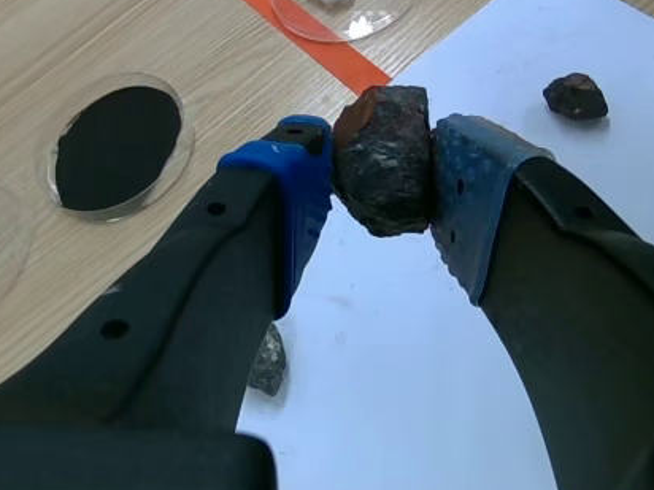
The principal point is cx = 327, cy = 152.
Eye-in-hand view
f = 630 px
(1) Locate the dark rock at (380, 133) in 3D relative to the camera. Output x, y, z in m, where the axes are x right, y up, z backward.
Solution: (0.011, 0.004, -0.135)
